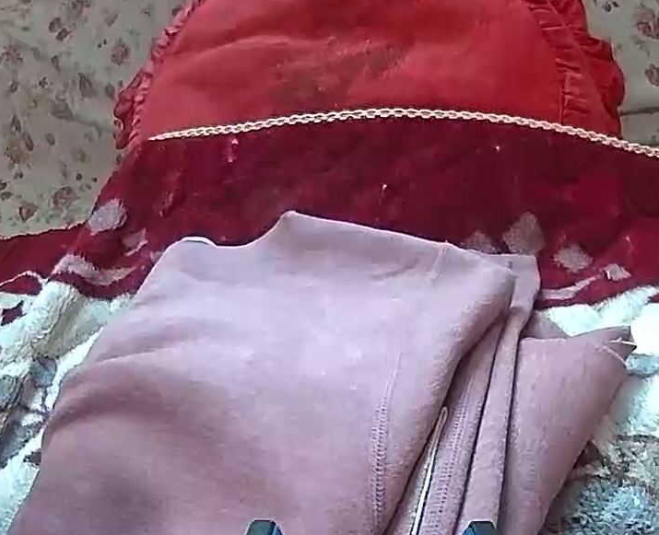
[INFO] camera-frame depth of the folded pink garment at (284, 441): 7 inches.
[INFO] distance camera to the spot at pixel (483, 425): 7 inches.
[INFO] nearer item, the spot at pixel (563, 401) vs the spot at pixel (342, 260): The spot at pixel (563, 401).
